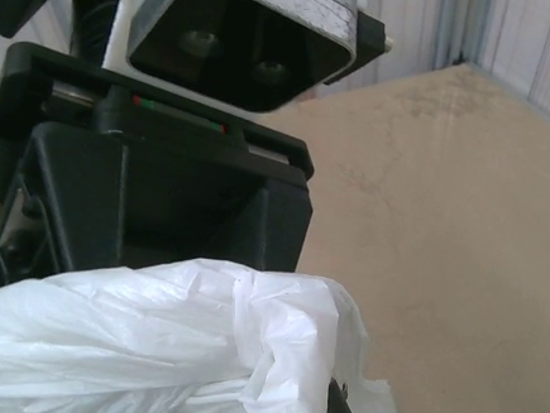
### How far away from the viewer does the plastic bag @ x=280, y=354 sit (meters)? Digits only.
0.076

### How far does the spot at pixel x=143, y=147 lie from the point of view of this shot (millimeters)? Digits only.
136

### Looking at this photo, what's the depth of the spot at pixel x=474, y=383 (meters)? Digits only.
0.358

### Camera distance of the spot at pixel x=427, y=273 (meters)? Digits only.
0.442

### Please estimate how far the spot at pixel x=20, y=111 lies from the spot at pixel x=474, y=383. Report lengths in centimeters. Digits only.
34.7

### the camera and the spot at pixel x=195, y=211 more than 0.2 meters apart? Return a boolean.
False

